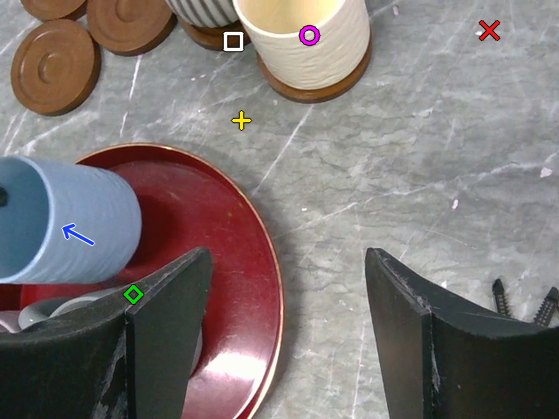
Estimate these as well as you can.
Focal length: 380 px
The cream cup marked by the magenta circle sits 26.4 cm from the camera.
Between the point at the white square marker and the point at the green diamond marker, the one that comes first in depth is the point at the green diamond marker.
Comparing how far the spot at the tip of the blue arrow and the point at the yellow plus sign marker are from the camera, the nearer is the spot at the tip of the blue arrow.
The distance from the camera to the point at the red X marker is 31.8 cm.
